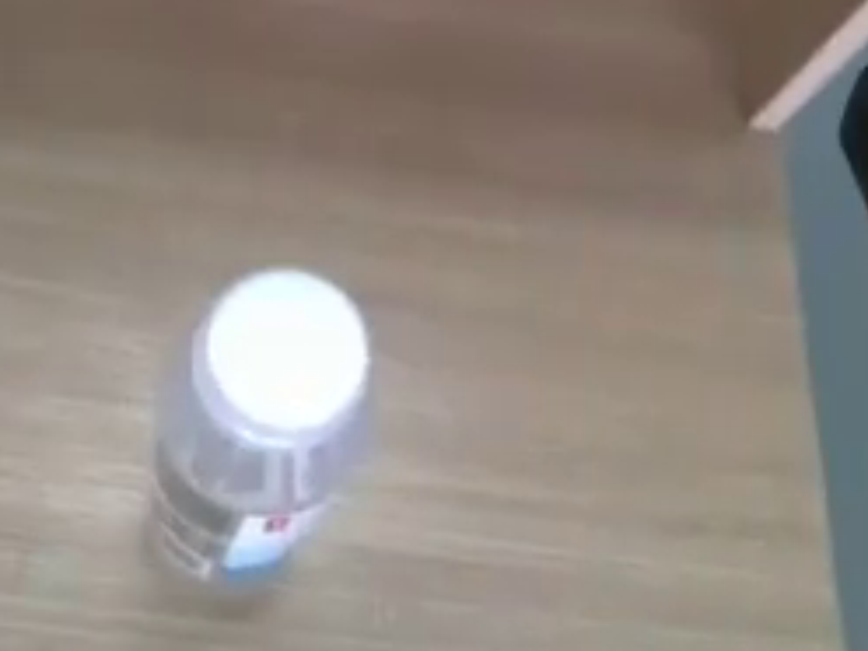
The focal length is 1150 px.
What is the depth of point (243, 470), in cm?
27.1
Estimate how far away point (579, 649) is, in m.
0.443
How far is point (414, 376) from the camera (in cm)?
48.2
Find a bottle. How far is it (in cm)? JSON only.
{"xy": [260, 414], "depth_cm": 25.6}
